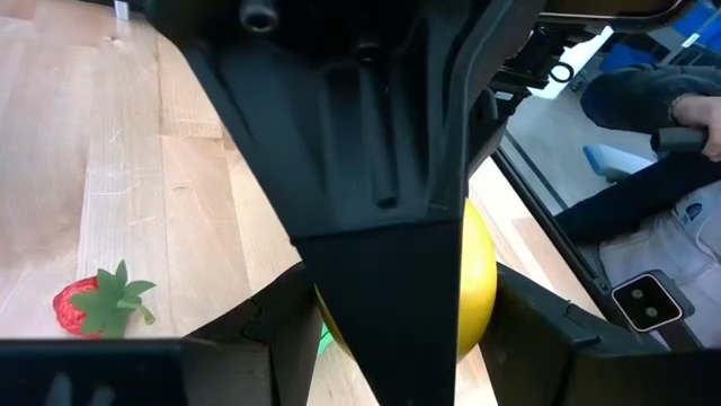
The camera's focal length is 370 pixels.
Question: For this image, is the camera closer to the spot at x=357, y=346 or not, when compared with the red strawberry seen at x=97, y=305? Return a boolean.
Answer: true

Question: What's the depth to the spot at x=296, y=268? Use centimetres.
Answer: Close to 9.2 centimetres.

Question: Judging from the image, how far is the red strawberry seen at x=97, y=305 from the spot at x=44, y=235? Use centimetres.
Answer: Roughly 7.4 centimetres.

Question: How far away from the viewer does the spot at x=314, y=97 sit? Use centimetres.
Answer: I'd estimate 6.1 centimetres.

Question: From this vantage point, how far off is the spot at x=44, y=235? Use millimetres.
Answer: The depth is 209 millimetres.

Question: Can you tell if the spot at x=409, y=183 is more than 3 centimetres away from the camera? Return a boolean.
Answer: true

